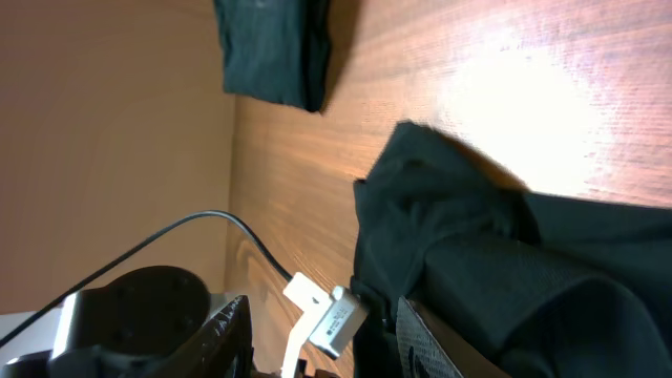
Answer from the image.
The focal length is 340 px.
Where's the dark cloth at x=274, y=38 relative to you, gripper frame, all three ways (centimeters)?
6.8 left, then 6.6 up, then 34.6 forward
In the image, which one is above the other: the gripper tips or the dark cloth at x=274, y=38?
the dark cloth at x=274, y=38
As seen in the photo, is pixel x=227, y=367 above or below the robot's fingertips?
below
